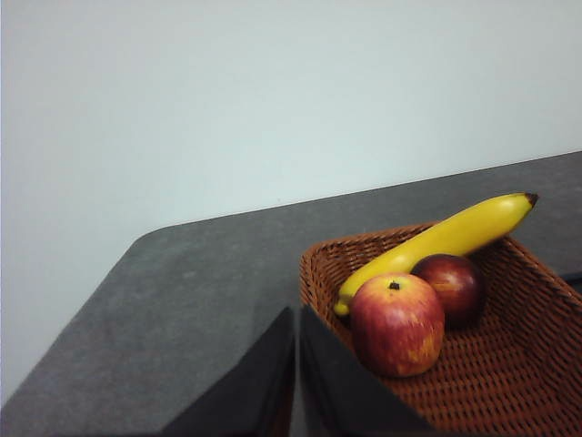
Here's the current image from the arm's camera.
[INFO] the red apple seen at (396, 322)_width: 2.6 in
